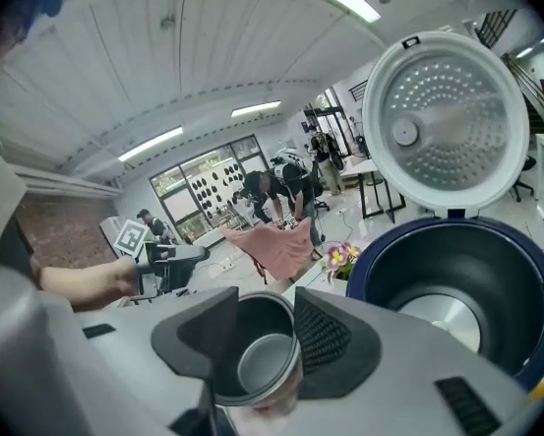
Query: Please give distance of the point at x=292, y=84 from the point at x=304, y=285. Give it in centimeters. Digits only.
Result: 403.7
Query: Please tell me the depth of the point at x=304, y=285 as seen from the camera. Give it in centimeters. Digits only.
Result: 47.0
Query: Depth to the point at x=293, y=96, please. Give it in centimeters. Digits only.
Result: 324.3
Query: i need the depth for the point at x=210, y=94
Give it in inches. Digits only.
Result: 81.0
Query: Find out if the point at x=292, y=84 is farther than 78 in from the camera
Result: yep
